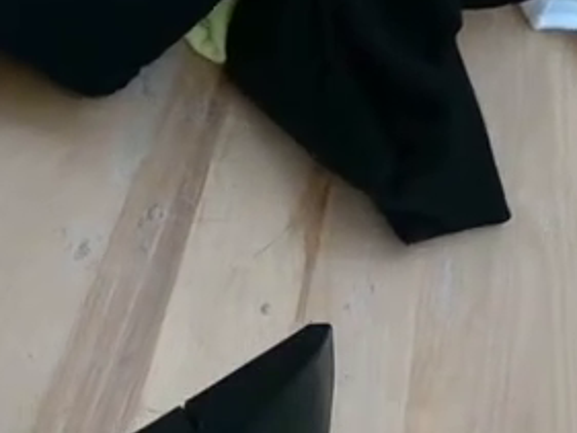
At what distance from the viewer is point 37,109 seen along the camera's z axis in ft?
0.799

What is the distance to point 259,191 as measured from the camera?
261 millimetres

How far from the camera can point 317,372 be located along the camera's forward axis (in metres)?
0.092

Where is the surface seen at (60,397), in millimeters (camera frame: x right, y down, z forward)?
(-66, 54, 211)

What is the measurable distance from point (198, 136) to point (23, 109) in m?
0.058

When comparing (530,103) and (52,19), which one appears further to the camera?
(530,103)

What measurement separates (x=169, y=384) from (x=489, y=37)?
242mm

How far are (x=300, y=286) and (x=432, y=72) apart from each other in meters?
0.094

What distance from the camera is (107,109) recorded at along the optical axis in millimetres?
252

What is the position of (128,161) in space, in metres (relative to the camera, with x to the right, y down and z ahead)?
(-0.054, -0.019, 0.248)

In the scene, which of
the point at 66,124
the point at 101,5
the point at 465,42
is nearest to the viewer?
the point at 101,5

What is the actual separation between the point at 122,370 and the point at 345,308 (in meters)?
0.082

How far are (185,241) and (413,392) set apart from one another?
10.2 centimetres

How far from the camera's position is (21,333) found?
0.704 feet

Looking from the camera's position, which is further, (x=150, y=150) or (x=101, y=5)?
(x=150, y=150)

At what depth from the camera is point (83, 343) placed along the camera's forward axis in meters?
0.219

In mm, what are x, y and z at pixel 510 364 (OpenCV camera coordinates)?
(94, 63, 270)

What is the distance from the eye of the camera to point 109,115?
25.2cm

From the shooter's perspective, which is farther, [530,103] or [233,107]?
[530,103]

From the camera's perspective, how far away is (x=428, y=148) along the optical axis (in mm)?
249

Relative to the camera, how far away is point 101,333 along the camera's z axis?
0.730 ft

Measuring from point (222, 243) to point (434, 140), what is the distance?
3.46 inches

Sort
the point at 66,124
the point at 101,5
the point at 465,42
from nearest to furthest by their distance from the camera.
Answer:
the point at 101,5 → the point at 66,124 → the point at 465,42
